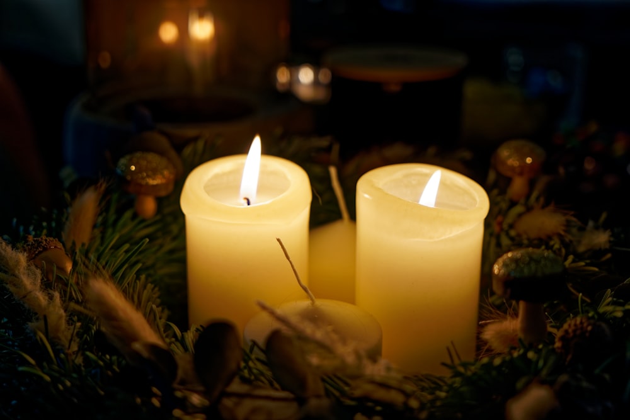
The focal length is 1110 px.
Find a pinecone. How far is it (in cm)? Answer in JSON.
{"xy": [583, 340], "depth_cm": 45.7}
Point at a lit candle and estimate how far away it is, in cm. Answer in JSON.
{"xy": [421, 263], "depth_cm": 52.8}
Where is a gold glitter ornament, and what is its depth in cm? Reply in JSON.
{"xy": [147, 179], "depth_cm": 56.9}
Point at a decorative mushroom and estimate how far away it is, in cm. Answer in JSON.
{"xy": [530, 287], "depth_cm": 46.1}
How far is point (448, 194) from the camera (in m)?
0.570
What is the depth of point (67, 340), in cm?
48.3
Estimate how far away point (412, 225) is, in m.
0.519
